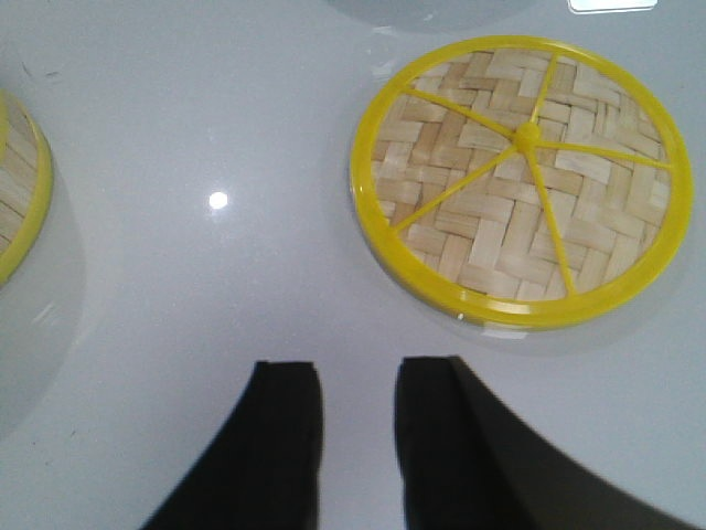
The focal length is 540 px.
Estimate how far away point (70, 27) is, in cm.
45.2
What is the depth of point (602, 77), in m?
0.380
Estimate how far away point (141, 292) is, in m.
0.357
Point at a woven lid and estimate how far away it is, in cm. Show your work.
Pixel: (521, 177)
Edge pixels: (352, 181), (690, 181)
Apparent size = 690 - 352 = 338 px
Real size ≈ 21.6 cm
Depth = focal length · real size / apparent size = 540 · 21.6 / 338 = 34.5 cm
